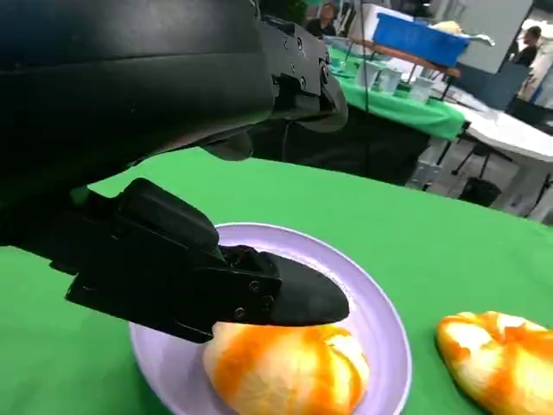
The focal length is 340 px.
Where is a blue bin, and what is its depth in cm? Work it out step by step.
Location: (413, 38)
Endpoints: (377, 26), (460, 54)
Apparent size = √((460 - 377)² + (54 - 26)²) = 88 px
Real size ≈ 23.0 cm
Distance = focal length · real size / apparent size = 340 · 23.0 / 88 = 88.9 cm
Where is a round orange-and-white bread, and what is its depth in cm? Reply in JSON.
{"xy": [265, 369], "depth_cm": 18.3}
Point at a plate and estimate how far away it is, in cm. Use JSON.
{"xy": [169, 360], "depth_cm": 20.3}
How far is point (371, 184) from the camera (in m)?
0.541
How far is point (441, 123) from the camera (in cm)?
84.6
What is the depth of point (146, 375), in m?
0.174
